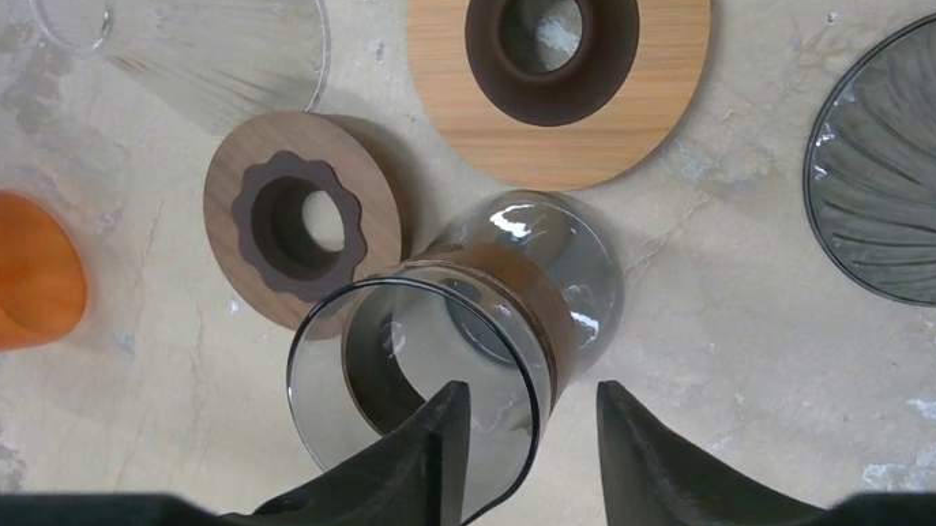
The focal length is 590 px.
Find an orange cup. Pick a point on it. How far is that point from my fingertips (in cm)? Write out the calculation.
Where the fingertips would meet: at (531, 391), depth ~ 15.0 cm
Orange cup: at (15, 263), depth ~ 30.2 cm
Ahead = object depth - fingertip depth = 30.2 - 15.0 = 15.2 cm
Right of the fingertips ~ -26.9 cm
Down from the fingertips ~ -5.0 cm
Straight-line distance = sqrt(ahead**2 + right**2 + down**2) = sqrt(15.2**2 + (-26.9)**2 + (-5.0)**2) = 31.3 cm
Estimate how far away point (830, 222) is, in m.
0.23
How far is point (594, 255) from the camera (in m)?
0.26
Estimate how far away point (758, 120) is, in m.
0.23
